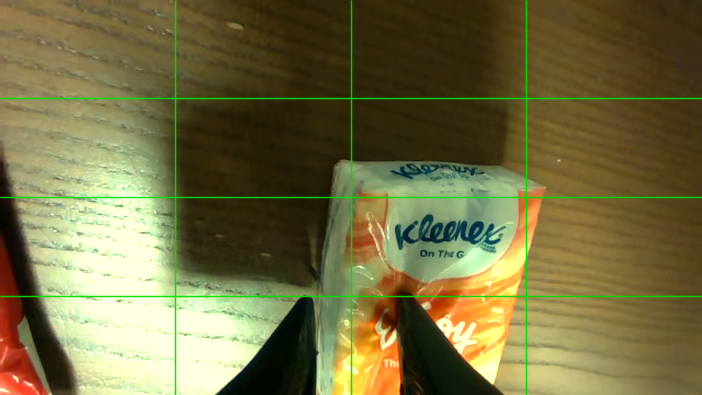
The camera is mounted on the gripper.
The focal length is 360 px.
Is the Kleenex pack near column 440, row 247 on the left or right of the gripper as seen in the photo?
right
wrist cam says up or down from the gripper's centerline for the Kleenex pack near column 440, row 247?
up
